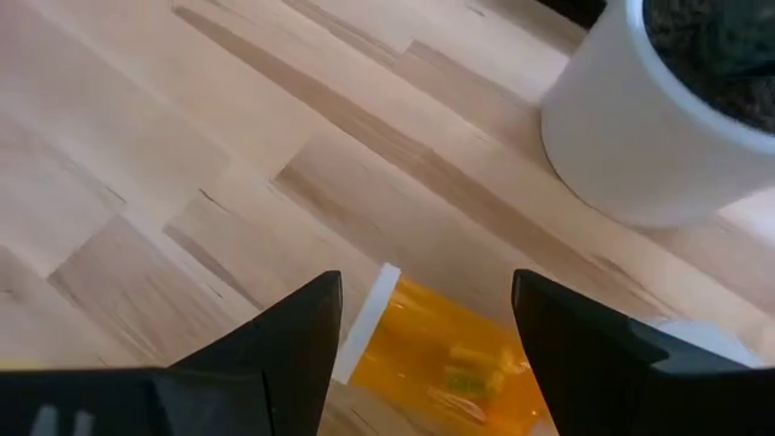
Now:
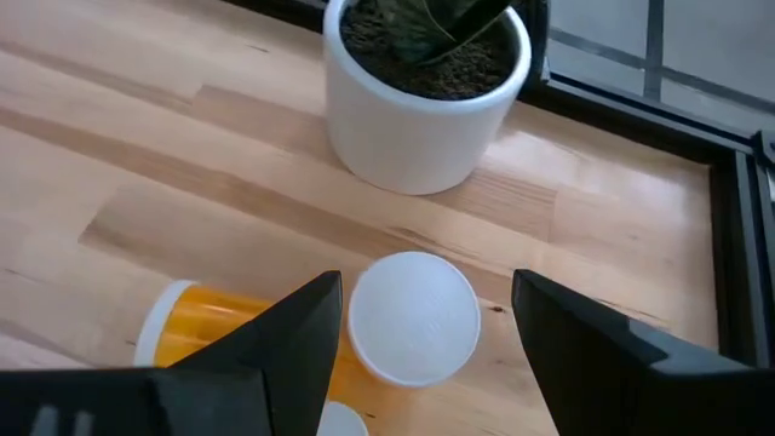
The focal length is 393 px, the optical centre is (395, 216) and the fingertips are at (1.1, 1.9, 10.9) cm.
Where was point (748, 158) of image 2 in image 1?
out of view
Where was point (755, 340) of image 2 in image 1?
out of view
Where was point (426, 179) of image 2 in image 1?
[652, 210]
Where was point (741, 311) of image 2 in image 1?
out of view
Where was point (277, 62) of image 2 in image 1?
[493, 29]
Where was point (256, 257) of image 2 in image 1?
[444, 250]
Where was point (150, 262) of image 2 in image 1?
[336, 224]
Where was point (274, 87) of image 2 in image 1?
[486, 58]
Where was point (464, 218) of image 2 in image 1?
[680, 266]
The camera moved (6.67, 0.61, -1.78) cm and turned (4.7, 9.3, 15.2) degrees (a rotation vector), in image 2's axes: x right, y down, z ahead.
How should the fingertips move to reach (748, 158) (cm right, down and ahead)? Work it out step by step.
In image 1: out of view, so can't triangulate
Depth: about 23.5 cm
Right of the camera: about 21.4 cm
Down from the camera: about -3.6 cm
Offset = (right, down, depth) - fingertips = (21.4, -3.6, 23.5) - (1.1, 1.9, 10.9) = (20.3, -5.5, 12.6) cm
Would closing now pinch that exact spot? no
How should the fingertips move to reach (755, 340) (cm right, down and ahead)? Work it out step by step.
In image 1: out of view, so can't triangulate
Depth: about 18.8 cm
Right of the camera: about 17.4 cm
Down from the camera: about 6.0 cm
Offset = (right, down, depth) - fingertips = (17.4, 6.0, 18.8) - (1.1, 1.9, 10.9) = (16.3, 4.1, 7.9) cm
Would closing now pinch that exact spot? no
